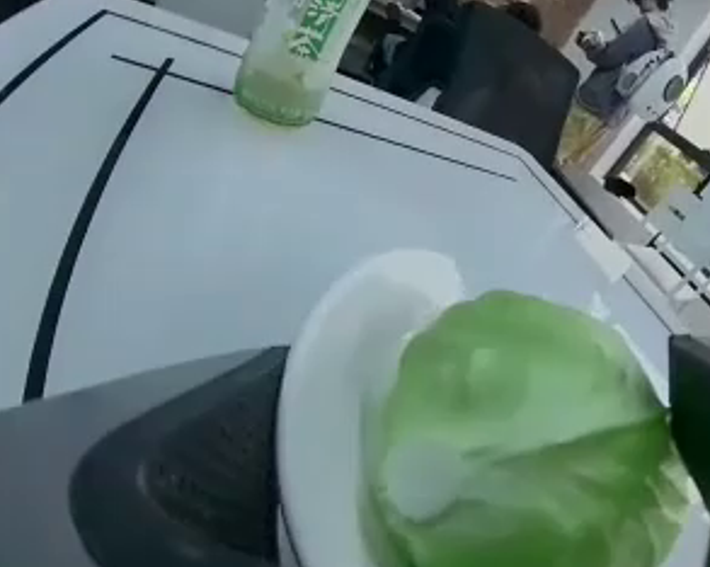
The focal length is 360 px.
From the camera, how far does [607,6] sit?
2009 millimetres

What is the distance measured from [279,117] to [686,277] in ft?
5.531

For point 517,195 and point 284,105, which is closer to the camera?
point 284,105

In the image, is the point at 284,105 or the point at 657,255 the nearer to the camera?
the point at 284,105

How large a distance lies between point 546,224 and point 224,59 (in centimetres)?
33.9

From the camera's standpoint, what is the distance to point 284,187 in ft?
0.694

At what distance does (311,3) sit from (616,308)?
1.064ft

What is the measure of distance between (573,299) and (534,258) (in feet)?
0.148

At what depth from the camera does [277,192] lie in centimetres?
20.6

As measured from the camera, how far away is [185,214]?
17.6 cm

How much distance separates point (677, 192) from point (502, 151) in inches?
55.51

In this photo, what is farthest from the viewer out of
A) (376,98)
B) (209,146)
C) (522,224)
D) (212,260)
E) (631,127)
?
(631,127)

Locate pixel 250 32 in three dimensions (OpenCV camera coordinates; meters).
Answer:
(-0.626, -1.233, 1.662)

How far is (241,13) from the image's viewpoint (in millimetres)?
1567

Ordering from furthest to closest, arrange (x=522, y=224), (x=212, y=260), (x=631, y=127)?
(x=631, y=127)
(x=522, y=224)
(x=212, y=260)

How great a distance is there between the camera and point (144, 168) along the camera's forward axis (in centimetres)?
17.8

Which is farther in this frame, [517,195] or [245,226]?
[517,195]

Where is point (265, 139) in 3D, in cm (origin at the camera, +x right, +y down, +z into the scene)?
(-6.2, -9.0, 23.4)

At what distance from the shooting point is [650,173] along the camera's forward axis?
2.198 metres

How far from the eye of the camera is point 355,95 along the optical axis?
347 millimetres

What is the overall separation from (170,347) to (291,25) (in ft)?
0.605

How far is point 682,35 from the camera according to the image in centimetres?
151.4

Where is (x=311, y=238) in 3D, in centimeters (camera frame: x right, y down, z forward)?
(-2.3, -2.3, 19.8)
